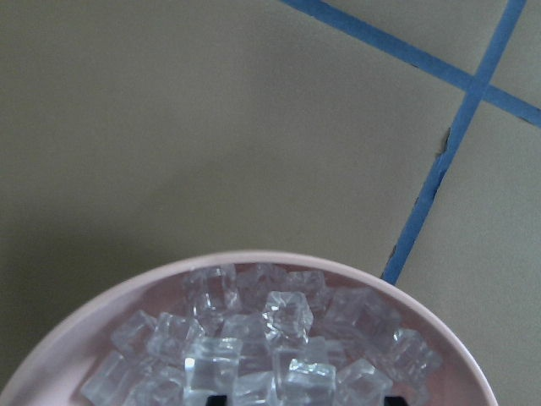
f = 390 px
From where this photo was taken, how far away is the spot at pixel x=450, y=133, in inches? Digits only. 9.4
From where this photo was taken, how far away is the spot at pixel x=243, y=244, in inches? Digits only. 9.3
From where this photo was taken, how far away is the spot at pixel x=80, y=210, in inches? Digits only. 8.9
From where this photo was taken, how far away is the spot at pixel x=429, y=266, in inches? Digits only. 9.7
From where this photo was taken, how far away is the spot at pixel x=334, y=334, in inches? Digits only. 7.1
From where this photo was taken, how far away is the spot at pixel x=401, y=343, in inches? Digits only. 6.8
